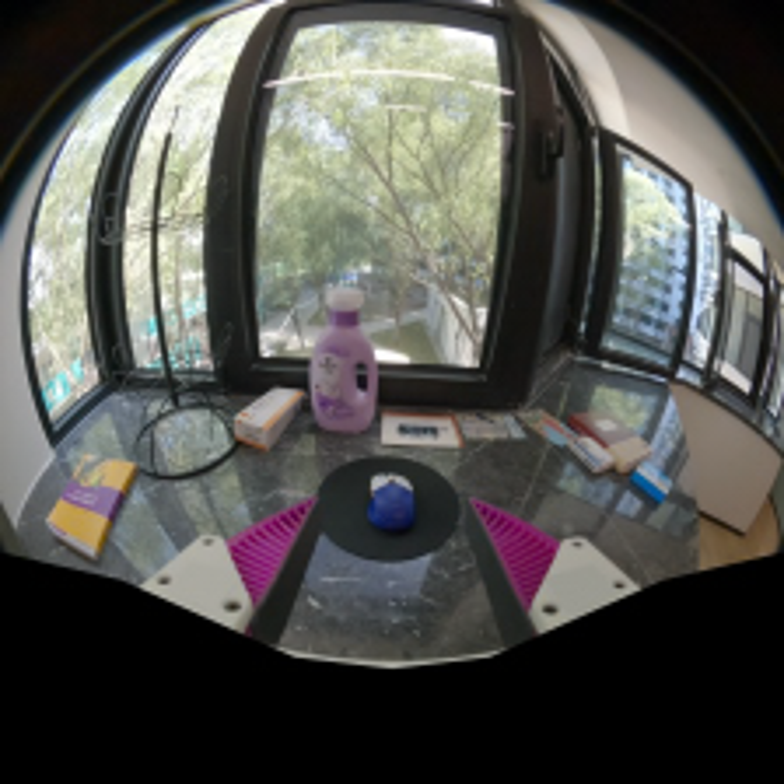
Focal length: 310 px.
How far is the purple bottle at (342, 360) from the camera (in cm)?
56.2
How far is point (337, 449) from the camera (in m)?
0.551
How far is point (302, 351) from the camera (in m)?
0.695
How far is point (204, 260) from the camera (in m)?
0.529
